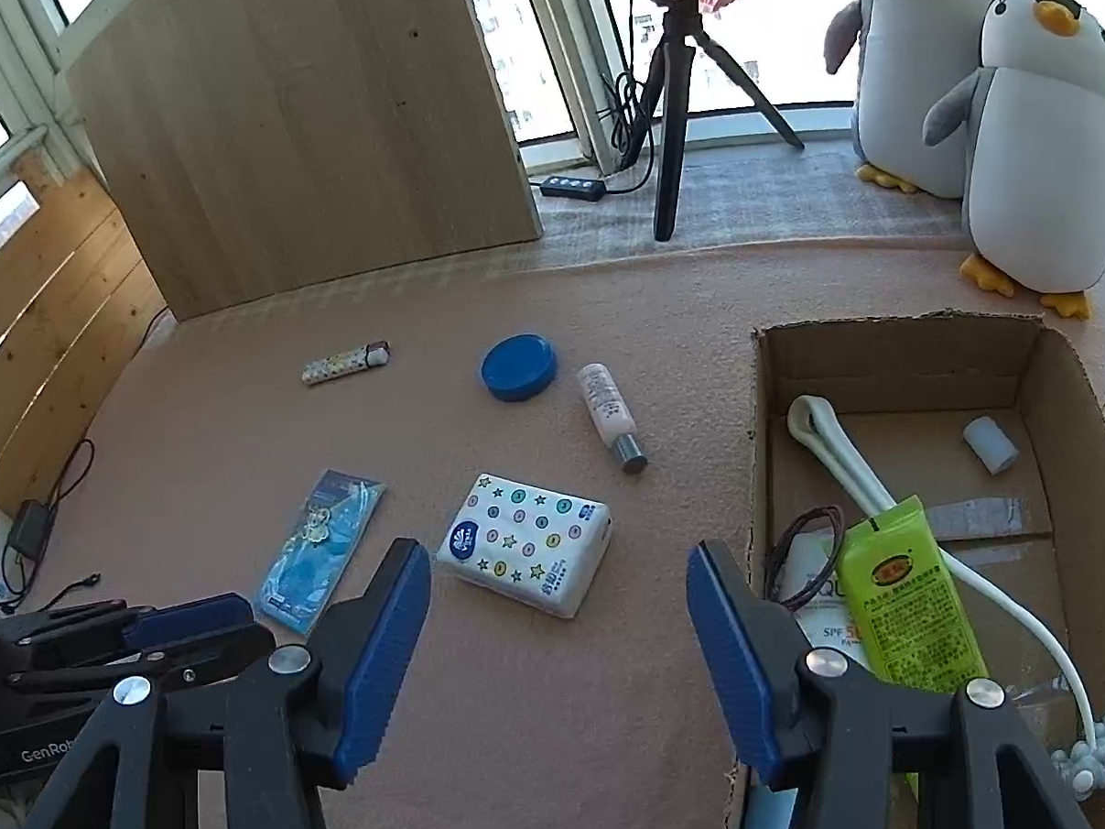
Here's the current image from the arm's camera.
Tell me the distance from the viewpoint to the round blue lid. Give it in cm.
37 centimetres.
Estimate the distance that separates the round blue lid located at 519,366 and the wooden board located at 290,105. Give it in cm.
35 centimetres.
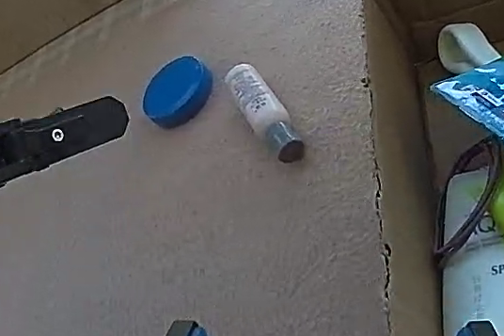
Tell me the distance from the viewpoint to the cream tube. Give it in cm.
32 centimetres.
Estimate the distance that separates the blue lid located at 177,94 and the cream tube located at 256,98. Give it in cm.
7 centimetres.
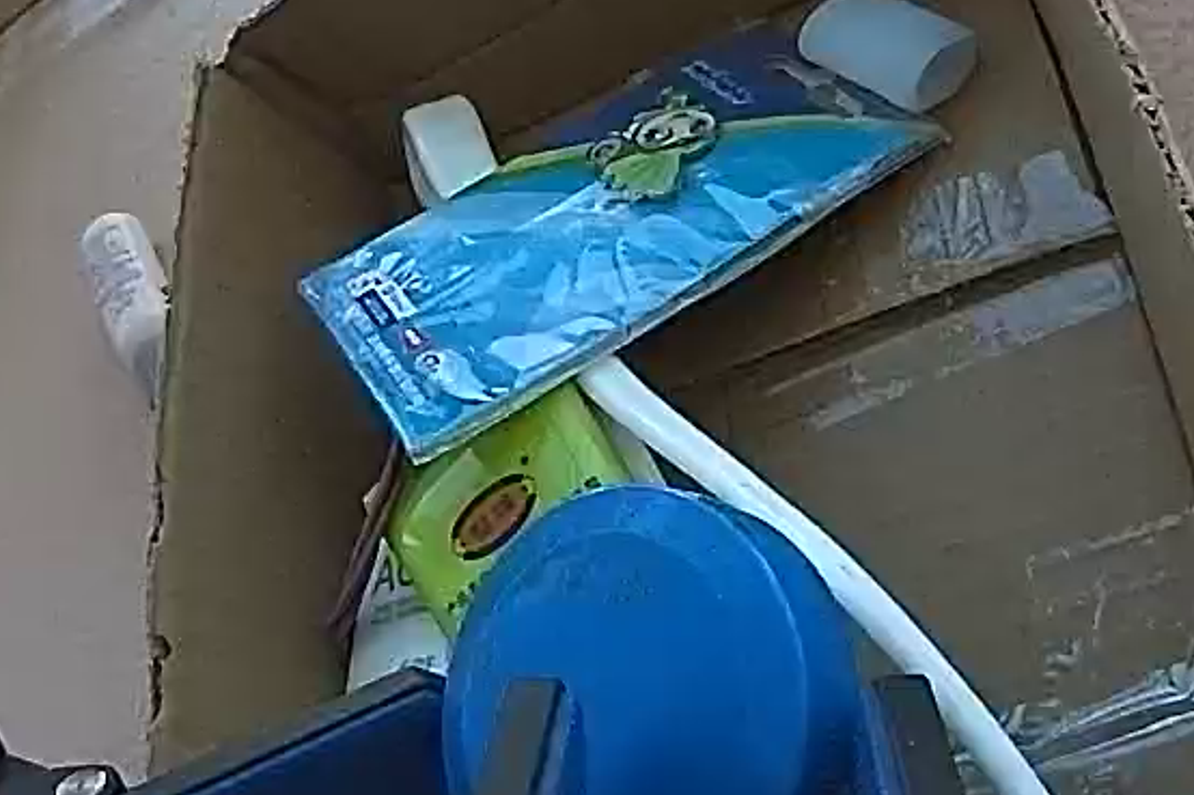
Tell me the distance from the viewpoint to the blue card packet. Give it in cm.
24 centimetres.
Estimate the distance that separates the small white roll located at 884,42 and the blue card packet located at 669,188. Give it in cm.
5 centimetres.
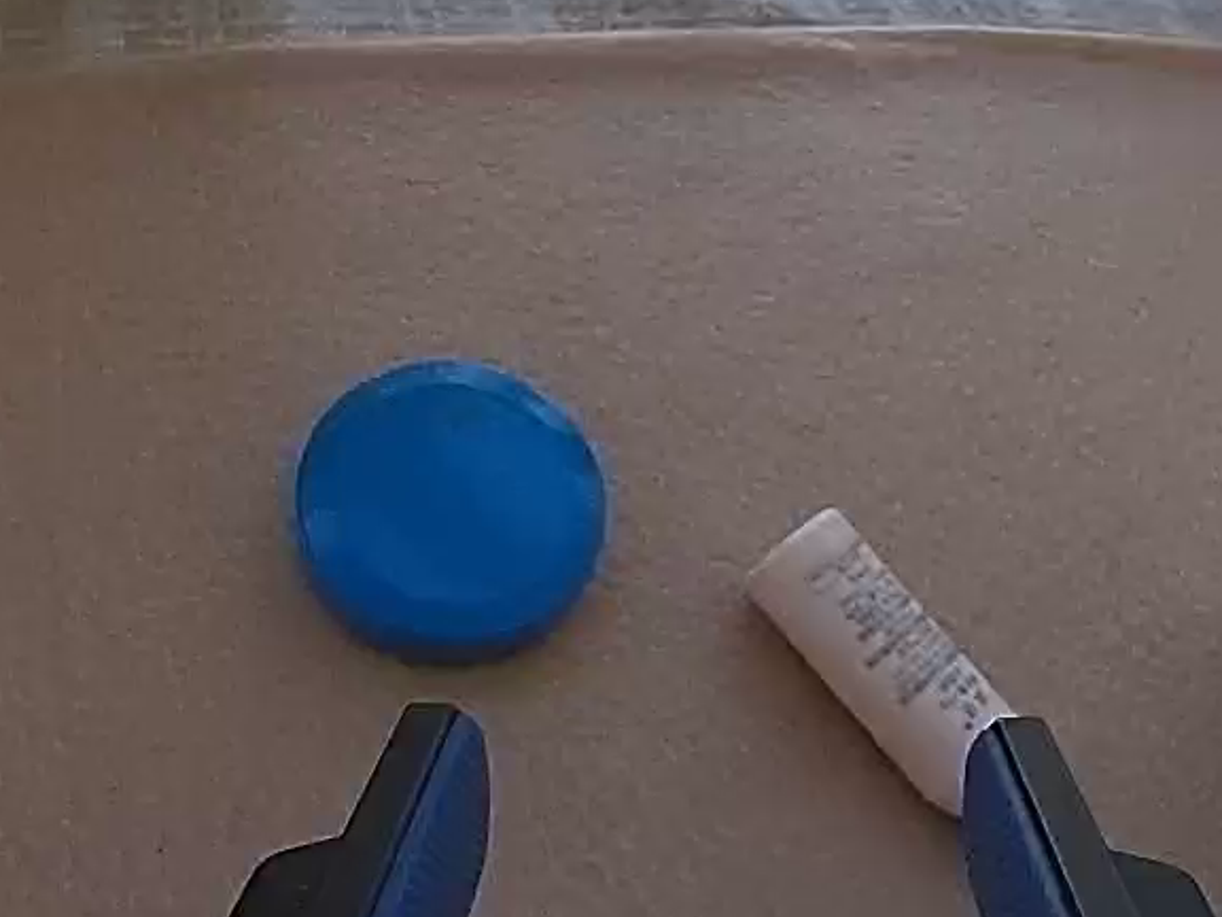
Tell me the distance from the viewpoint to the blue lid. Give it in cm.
20 centimetres.
